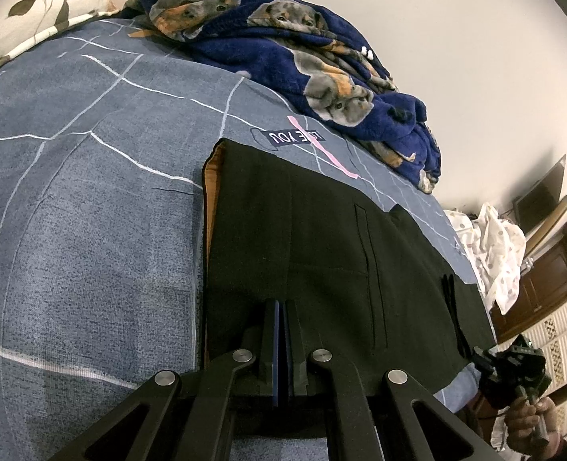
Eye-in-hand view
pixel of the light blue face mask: can't see any light blue face mask
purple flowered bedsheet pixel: purple flowered bedsheet not visible
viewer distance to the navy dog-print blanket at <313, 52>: 32.5 centimetres
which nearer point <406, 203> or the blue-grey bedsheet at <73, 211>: the blue-grey bedsheet at <73, 211>
